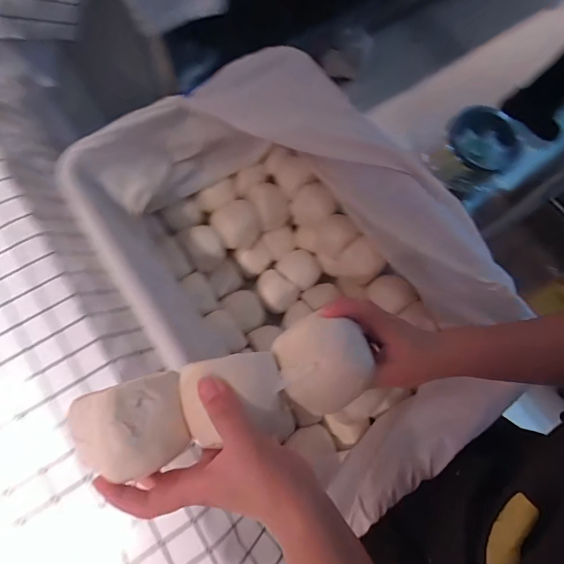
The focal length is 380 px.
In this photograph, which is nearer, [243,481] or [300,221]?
[243,481]

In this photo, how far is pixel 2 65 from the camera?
0.78 m

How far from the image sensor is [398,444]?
465 mm

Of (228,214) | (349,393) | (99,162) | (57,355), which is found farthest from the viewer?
(228,214)

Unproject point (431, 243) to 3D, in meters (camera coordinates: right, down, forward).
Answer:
(0.220, -0.057, 0.553)

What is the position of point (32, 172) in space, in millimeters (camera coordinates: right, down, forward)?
(-397, -174, 598)

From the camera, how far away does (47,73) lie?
0.93 m

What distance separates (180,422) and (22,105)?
0.73m

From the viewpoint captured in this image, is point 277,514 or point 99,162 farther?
point 99,162

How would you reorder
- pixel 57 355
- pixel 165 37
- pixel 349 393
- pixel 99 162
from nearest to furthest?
pixel 349 393 → pixel 57 355 → pixel 99 162 → pixel 165 37

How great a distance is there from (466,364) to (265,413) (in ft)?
0.71

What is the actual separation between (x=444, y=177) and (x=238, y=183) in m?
1.04

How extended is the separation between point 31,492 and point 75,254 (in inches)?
12.09

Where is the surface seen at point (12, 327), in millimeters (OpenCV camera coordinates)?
(-349, 59, 487)

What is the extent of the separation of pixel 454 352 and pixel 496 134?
1367mm

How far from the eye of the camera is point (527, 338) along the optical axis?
1.232ft

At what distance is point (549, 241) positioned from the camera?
4.294 feet

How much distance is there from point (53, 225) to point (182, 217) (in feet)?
0.72

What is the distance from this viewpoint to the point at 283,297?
733 millimetres

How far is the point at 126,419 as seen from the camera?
0.26m

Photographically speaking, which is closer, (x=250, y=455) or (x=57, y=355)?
(x=250, y=455)

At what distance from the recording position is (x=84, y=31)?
985 millimetres

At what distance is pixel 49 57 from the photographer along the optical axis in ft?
3.02
